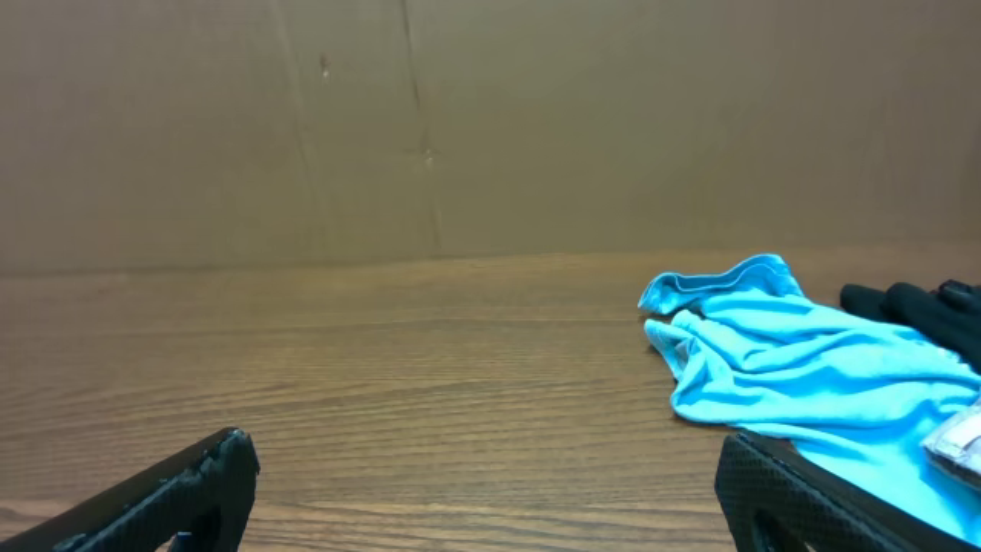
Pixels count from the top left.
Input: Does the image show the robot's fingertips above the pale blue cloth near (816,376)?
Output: no
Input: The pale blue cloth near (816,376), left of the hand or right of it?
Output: right
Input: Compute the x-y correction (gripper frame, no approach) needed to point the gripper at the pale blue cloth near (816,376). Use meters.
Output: right by 0.232 and down by 0.139
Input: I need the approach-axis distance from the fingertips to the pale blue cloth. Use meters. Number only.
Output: 0.216
